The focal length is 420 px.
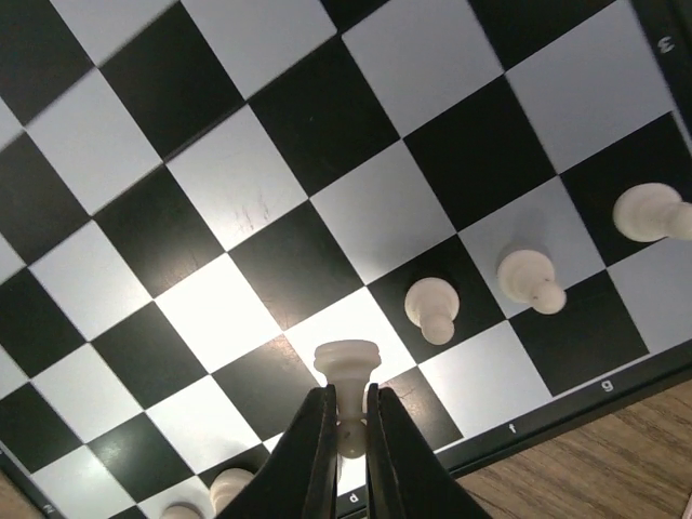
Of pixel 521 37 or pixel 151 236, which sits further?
pixel 151 236

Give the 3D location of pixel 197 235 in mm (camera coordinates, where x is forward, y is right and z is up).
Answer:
(131, -46, 8)

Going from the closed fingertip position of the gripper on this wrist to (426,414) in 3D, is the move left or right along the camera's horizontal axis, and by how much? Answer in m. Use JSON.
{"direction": "right", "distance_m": 0.026}

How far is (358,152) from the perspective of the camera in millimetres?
120

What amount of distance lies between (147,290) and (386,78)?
0.326 feet

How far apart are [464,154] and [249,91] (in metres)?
0.063

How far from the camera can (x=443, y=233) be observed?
0.404 ft

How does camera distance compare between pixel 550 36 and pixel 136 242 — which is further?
pixel 136 242

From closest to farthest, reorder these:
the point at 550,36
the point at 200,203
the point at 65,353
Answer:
the point at 550,36, the point at 200,203, the point at 65,353

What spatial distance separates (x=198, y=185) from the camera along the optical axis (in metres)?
0.127

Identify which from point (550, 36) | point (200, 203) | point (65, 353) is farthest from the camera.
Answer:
point (65, 353)

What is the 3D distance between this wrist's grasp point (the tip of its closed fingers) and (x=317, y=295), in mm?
45

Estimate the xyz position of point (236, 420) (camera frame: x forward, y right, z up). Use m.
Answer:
(0.148, -0.038, -0.057)

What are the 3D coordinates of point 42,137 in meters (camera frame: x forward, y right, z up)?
(0.128, -0.092, 0.037)

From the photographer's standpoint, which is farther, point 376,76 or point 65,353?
point 65,353

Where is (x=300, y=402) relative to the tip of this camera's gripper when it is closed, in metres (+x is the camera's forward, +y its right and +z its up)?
(0.048, -0.017, -0.014)

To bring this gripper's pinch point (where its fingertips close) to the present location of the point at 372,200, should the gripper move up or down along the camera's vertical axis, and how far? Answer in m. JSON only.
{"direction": "up", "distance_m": 0.051}

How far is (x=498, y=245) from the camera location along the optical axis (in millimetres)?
123

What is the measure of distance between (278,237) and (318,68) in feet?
0.161

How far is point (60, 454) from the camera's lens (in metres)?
0.162

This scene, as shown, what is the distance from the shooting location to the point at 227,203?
0.418ft

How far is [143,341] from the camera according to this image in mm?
144

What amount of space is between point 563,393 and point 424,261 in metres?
0.063

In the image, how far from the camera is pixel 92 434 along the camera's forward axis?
157 millimetres

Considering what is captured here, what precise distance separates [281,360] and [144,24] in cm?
10.8

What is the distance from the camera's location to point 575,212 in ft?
0.387

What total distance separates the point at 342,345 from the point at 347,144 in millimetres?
56
